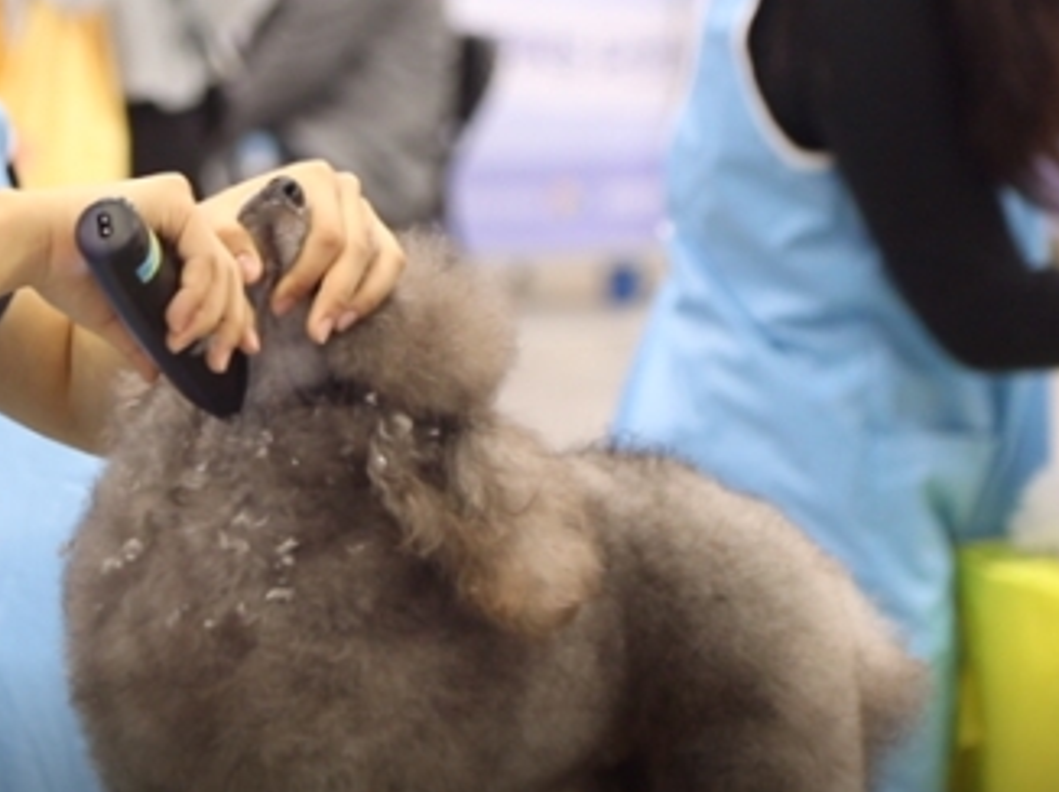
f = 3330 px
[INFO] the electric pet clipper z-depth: 148 cm
